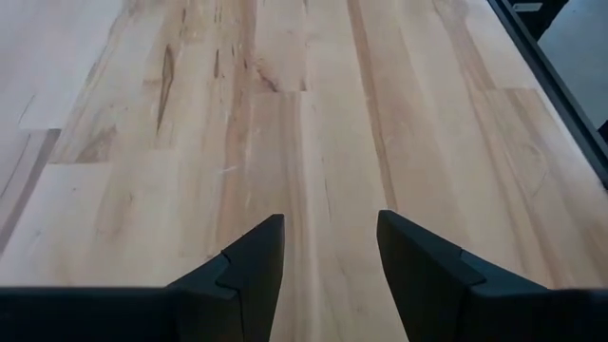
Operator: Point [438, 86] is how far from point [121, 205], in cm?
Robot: 24.9 cm or so.
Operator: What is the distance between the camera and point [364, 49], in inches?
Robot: Roughly 10.8 in from the viewpoint.
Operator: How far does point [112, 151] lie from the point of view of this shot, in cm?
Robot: Close to 21.6 cm.
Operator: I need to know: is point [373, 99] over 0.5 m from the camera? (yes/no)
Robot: No
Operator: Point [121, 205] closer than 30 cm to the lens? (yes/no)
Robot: Yes
